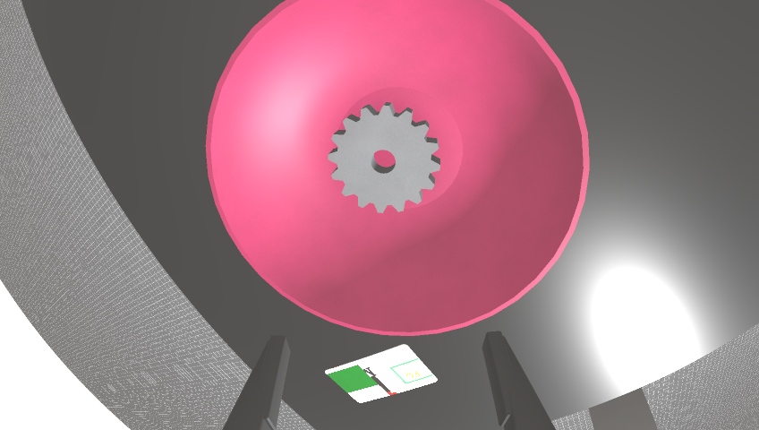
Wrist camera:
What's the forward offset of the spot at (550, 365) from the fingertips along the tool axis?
7.7 centimetres.
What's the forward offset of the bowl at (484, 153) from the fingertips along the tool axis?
10.3 centimetres.
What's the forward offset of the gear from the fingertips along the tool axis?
10.2 centimetres.
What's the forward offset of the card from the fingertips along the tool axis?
9.4 centimetres.
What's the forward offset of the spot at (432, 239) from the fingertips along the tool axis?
9.6 centimetres.
